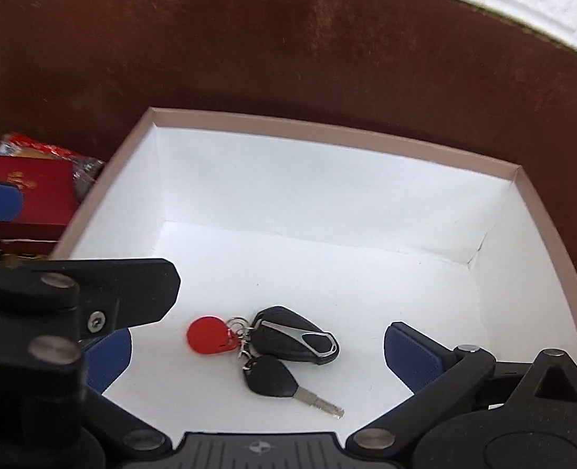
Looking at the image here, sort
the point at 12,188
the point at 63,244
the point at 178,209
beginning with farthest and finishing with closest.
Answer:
the point at 178,209
the point at 63,244
the point at 12,188

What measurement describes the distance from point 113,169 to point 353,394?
224 millimetres

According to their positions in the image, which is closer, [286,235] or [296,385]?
[296,385]

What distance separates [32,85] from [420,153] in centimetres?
35.0

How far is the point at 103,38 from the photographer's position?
0.866ft

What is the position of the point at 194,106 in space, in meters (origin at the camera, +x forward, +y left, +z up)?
(0.298, 0.074, 0.103)

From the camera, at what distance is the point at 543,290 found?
0.235 meters

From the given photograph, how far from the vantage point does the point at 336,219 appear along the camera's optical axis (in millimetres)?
341

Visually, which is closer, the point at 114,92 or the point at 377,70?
the point at 377,70

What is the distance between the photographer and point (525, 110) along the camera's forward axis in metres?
0.260

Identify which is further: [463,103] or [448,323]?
[448,323]

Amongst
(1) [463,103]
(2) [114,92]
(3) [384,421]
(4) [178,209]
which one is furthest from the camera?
(4) [178,209]

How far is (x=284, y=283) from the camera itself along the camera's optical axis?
0.328 m

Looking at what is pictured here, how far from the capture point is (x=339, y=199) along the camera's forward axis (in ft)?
1.067

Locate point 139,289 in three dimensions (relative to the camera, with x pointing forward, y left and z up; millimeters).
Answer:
(105, 42, -16)

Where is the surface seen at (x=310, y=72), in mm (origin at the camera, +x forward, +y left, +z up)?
(271, -17, 118)

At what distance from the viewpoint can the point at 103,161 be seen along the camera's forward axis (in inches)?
13.49

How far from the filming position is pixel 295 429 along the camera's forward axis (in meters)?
0.243

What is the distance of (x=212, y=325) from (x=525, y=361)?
0.236m

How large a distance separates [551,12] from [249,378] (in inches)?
14.85

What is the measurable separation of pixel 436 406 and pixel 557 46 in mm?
292

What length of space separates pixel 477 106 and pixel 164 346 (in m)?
0.298

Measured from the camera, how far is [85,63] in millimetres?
278
